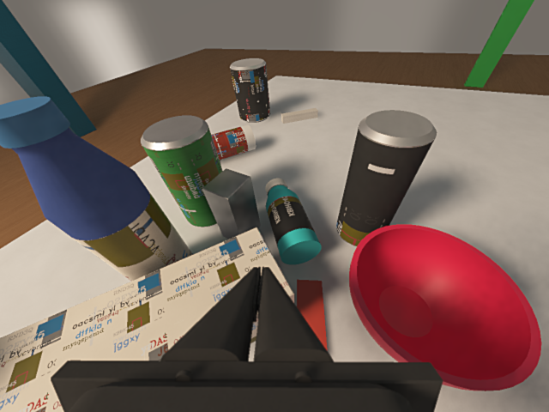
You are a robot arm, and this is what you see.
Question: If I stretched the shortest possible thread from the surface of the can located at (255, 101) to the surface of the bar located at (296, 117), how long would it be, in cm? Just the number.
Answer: 3.4

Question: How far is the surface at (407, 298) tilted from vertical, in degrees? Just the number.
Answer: 90

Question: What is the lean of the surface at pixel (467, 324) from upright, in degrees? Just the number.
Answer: 40

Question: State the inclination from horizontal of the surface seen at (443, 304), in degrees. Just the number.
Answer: 40

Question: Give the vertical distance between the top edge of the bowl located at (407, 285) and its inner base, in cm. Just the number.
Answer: 5.2

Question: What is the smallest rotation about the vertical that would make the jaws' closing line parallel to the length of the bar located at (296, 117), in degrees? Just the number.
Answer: 13

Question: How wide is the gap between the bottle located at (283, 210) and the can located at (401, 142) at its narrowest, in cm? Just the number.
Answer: 3.2

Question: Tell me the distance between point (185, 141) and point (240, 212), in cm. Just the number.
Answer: 8.4

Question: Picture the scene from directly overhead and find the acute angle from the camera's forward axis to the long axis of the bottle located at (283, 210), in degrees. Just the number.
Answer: 9

